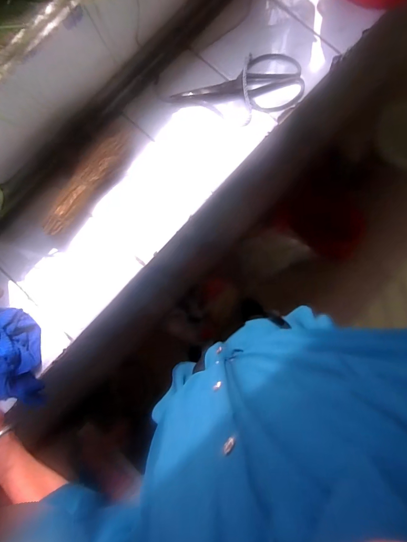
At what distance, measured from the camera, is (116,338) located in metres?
1.25

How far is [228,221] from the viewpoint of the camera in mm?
1171

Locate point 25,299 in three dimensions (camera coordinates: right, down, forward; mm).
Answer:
(-264, 42, 474)

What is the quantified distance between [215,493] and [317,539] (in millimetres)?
82

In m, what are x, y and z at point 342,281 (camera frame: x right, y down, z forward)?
(0.601, 0.046, 1.329)

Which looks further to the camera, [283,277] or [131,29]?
[283,277]

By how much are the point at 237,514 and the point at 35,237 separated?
1.489 ft

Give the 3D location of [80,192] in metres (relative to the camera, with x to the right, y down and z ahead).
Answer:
(-0.177, -0.114, 0.457)

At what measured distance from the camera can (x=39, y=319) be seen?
1.547ft

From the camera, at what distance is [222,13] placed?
1.609ft

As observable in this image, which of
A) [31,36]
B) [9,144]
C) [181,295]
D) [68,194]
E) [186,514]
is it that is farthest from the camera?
[181,295]

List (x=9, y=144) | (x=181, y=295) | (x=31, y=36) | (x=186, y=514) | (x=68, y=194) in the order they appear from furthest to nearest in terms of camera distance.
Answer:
(x=181, y=295)
(x=68, y=194)
(x=9, y=144)
(x=31, y=36)
(x=186, y=514)

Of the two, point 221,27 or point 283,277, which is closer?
point 221,27

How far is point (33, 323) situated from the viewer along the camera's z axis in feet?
1.52

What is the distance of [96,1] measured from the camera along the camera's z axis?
0.35m

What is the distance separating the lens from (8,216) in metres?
0.48

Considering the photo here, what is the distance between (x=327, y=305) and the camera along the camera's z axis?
1339mm

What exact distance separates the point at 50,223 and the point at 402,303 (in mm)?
1344

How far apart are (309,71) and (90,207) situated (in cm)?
40.1

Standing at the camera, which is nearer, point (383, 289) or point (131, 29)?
point (131, 29)

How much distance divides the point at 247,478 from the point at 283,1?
0.64 m

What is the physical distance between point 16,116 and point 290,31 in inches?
16.66

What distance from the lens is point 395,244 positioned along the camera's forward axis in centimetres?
127.4
